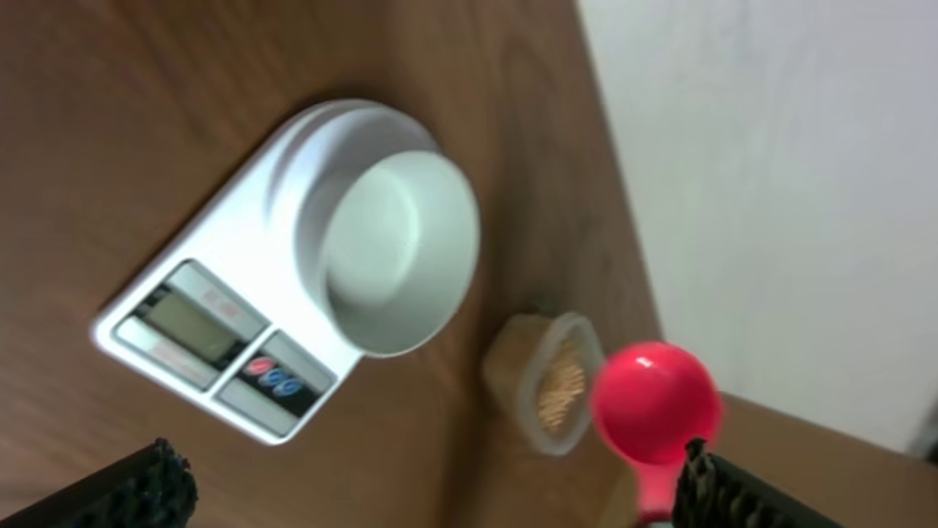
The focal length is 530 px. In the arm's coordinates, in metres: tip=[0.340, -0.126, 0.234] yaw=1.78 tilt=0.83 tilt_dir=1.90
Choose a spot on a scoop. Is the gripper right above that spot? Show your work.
Scoop: pixel (657, 408)
Going straight down, the gripper lands at: (58, 236)
Error right in the image: about 0.200 m
Error up in the image: about -0.090 m
Image right, in the arm's axes = (cos(yaw), sin(yaw)) = (cos(1.78), sin(1.78)) = (-0.208, 0.978)
Image up, in the arm's axes = (-sin(yaw), cos(yaw)) = (-0.978, -0.208)
Move = error right * image right + error up * image up = 0.200 * (-0.208, 0.978) + (-0.090) * (-0.978, -0.208) = (0.046, 0.214) m
Goal = tip + move = (0.340, -0.126) + (0.046, 0.214) = (0.386, 0.088) m
Length of the move = sqrt(0.046^2 + 0.214^2) = 0.219 m
Lined up (within 0.02 m)? 0.219 >= 0.02, so no
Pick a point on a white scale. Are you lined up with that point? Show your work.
White scale: pixel (223, 325)
Going straight down, the gripper lands at: (58, 236)
Error right in the image: about 0.064 m
Error up in the image: about -0.061 m
Image right, in the arm's axes = (cos(yaw), sin(yaw)) = (cos(1.78), sin(1.78)) = (-0.208, 0.978)
Image up, in the arm's axes = (-sin(yaw), cos(yaw)) = (-0.978, -0.208)
Move = error right * image right + error up * image up = 0.064 * (-0.208, 0.978) + (-0.061) * (-0.978, -0.208) = (0.046, 0.075) m
Goal = tip + move = (0.340, -0.126) + (0.046, 0.075) = (0.386, -0.051) m
Length of the move = sqrt(0.046^2 + 0.075^2) = 0.088 m
Lined up (within 0.02 m)? 0.088 >= 0.02, so no
